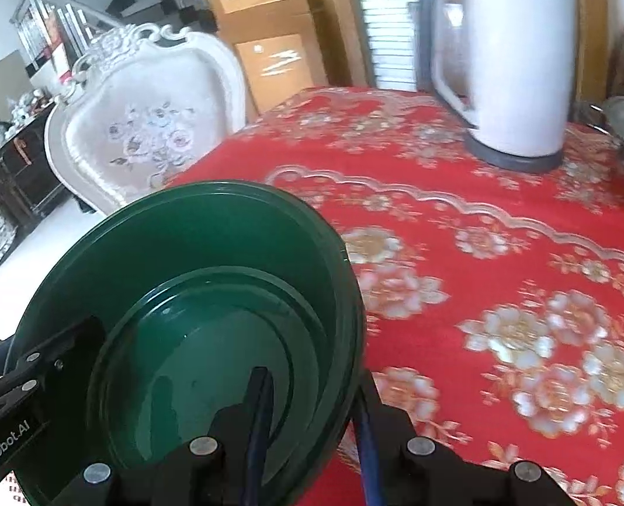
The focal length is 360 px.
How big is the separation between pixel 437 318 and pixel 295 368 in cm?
14.6

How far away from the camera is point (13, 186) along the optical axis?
223.1cm

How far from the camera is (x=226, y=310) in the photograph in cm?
19.3

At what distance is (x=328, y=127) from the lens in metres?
0.538

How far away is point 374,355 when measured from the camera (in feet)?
0.836

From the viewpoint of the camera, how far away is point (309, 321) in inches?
6.69

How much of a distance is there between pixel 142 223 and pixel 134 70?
69.3 cm

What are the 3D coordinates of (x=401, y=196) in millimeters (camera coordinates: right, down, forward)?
(95, -62, 377)

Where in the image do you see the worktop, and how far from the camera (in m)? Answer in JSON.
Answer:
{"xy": [547, 252], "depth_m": 0.282}

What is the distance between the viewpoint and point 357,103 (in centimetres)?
59.1

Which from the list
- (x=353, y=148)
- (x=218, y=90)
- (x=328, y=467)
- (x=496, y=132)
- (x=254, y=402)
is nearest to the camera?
(x=254, y=402)

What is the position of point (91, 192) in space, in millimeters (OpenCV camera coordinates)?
(-514, -153, 724)

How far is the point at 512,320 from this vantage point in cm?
24.6

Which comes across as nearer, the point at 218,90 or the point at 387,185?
the point at 387,185

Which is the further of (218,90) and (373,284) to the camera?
(218,90)

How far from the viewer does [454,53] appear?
344 millimetres

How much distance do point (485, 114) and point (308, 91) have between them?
42.4 cm

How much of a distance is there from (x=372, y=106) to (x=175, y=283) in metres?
0.489
